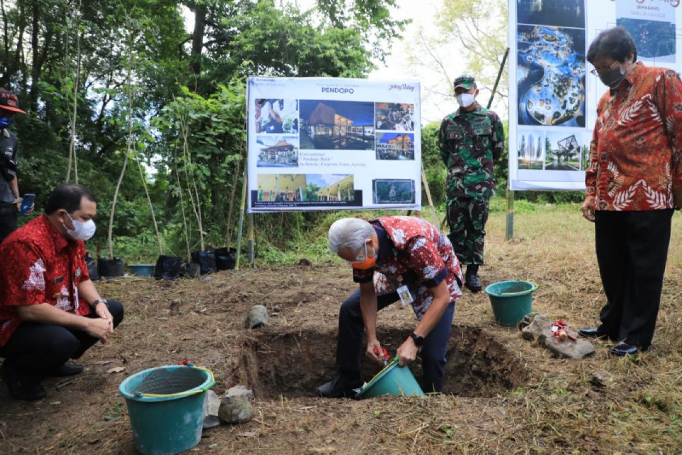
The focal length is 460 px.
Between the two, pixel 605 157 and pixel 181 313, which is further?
pixel 181 313

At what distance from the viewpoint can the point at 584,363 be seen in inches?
104

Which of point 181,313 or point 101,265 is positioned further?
point 101,265

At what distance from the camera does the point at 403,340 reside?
354 centimetres

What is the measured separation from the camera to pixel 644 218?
8.46ft

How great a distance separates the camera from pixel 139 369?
2781mm

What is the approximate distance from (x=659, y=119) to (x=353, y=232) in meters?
1.86

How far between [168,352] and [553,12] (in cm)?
603

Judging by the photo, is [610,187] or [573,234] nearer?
[610,187]

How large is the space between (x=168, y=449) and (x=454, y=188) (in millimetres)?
3358

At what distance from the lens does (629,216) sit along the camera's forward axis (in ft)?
8.67

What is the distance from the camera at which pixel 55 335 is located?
2.38m

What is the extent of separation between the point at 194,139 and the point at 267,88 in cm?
121

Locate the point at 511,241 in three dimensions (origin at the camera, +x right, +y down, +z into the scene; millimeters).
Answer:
(2478, 203, 6695)

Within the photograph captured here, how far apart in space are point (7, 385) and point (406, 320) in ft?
8.66

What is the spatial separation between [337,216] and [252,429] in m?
6.57

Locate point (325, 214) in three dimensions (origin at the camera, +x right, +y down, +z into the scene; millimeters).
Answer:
(-275, -235, 8094)

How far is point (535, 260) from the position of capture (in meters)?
5.38

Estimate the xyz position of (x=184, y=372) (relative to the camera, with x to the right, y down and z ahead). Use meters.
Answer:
(-0.72, 0.67, 2.13)

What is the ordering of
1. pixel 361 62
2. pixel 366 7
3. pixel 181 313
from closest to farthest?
1. pixel 181 313
2. pixel 361 62
3. pixel 366 7

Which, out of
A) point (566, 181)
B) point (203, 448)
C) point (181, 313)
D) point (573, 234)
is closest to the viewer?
point (203, 448)

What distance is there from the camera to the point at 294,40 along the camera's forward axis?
9.63 meters

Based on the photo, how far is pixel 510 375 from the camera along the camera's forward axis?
9.43 feet
